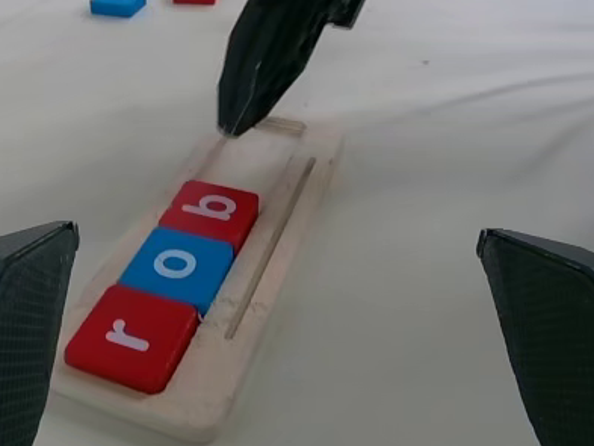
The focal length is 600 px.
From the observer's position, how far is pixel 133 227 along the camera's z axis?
23.1 cm

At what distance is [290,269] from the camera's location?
226 mm

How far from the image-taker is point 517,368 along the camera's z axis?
0.097 m

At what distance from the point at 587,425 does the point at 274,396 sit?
115mm

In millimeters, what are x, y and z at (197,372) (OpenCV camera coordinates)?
(-30, 45, 179)

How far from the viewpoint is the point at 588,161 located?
0.990ft

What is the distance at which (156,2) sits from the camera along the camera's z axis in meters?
0.429

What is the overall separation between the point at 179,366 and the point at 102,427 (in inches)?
1.11

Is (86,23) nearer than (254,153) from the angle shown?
No

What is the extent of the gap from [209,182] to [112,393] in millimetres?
113

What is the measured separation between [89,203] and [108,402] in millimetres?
101

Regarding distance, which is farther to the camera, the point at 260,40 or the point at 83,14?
the point at 83,14

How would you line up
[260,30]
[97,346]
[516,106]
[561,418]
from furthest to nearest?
[516,106] → [260,30] → [97,346] → [561,418]

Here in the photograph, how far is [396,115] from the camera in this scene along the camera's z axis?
32.4 centimetres

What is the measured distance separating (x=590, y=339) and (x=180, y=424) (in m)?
0.120

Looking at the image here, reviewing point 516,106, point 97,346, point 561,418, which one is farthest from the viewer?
point 516,106

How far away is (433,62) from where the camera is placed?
376 millimetres

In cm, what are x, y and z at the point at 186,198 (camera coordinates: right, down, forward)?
(-4.3, -0.9, 23.0)

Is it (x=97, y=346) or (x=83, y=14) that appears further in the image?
(x=83, y=14)

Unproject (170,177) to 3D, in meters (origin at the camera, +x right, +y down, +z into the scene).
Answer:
(-0.057, -0.020, 0.262)

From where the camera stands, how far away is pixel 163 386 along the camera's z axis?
172 mm

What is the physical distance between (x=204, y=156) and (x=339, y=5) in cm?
8.9

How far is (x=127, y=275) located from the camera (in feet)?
0.649
